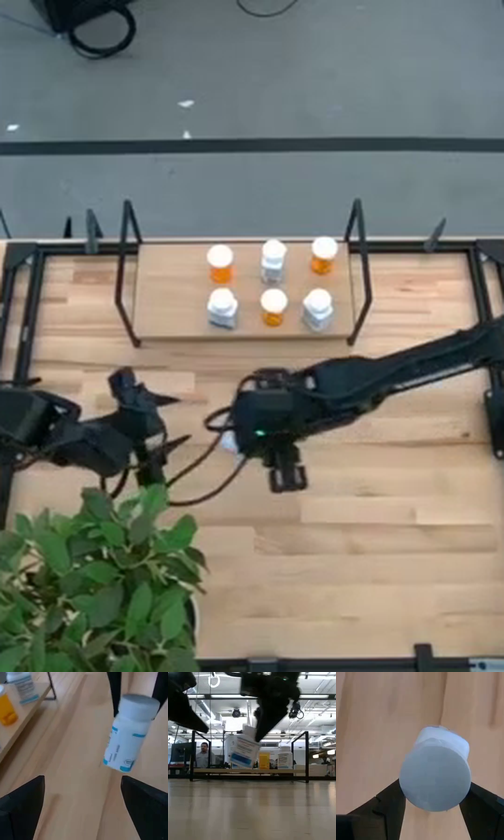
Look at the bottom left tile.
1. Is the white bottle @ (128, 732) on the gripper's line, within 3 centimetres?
No
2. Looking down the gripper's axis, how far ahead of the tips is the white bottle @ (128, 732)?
About 6.5 centimetres
